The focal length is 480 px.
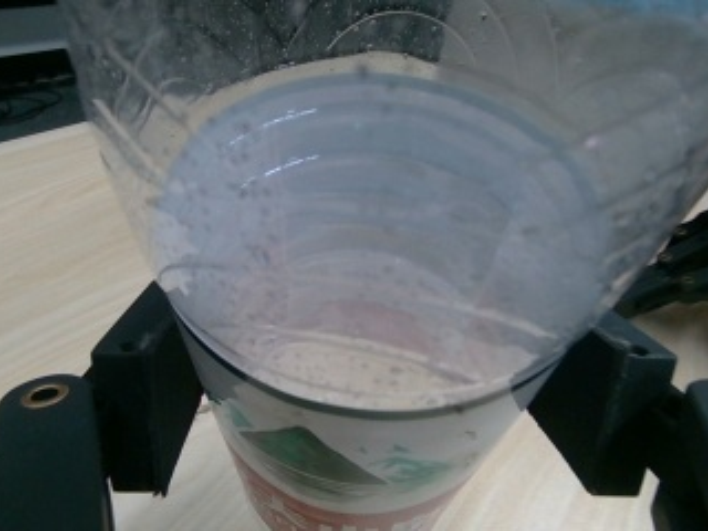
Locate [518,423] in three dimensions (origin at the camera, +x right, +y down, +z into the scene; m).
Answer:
(0.088, 0.085, 0.266)

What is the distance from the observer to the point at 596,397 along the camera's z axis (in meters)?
0.080

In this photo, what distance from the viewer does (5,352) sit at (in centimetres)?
24.3

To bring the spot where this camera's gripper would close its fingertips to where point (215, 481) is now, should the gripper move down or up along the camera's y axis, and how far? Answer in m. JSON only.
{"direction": "down", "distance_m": 0.091}

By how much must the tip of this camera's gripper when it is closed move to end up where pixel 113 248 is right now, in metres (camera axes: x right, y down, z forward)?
(-0.167, -0.019, 0.206)

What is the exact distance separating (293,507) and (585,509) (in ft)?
0.687

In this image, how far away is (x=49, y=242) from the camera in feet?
1.031

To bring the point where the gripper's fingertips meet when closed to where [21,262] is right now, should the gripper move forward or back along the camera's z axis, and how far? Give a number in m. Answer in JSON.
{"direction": "forward", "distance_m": 0.182}

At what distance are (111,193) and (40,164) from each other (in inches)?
3.01

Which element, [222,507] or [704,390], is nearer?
[704,390]

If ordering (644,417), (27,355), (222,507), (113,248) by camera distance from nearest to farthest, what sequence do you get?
(644,417), (222,507), (27,355), (113,248)

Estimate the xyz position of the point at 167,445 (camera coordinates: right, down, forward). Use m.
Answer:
(-0.031, 0.029, 0.076)

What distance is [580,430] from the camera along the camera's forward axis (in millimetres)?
84

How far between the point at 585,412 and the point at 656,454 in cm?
1.1

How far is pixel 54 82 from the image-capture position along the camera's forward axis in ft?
6.662

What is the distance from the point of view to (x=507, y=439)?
0.258 m

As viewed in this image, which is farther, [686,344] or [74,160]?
[74,160]

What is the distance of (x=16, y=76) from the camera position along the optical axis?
6.380 feet

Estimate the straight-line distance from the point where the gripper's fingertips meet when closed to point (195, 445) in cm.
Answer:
15.6

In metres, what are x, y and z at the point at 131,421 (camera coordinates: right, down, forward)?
(-0.034, 0.024, 0.070)

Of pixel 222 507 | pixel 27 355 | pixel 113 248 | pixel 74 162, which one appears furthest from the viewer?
pixel 74 162

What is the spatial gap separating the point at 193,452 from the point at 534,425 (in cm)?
17.9

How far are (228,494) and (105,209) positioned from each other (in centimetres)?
24.2

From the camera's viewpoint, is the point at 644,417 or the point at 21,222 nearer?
the point at 644,417

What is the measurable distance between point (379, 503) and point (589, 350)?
4.2cm

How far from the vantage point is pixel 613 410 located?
0.077m

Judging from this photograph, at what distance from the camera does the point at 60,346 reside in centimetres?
25.3
